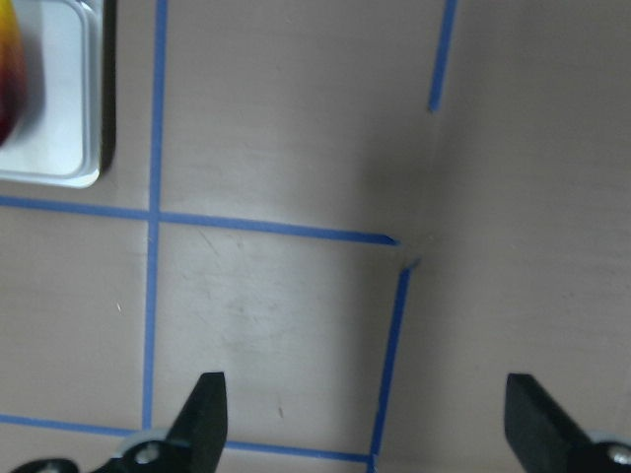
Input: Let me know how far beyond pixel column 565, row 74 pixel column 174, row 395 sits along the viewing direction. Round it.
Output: ~7 centimeters
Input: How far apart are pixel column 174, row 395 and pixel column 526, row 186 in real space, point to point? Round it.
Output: ~39 centimeters
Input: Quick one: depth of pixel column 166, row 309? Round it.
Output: ~43 centimeters
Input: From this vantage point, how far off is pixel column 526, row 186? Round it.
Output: ~40 centimeters
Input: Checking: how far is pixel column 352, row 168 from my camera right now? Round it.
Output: ~40 centimeters
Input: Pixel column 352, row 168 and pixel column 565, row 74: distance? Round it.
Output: ~19 centimeters
